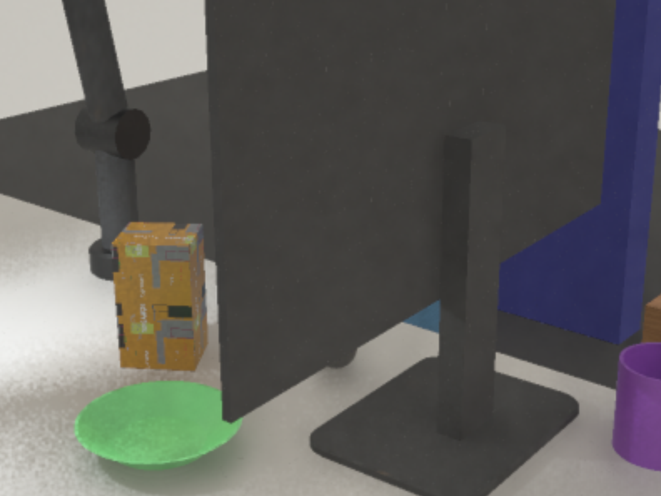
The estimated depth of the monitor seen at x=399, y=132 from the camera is eighty-six centimetres.
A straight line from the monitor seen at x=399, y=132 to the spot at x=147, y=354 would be forty-one centimetres long.
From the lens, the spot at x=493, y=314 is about ninety-nine centimetres away.
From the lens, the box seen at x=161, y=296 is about one hundred eleven centimetres away.
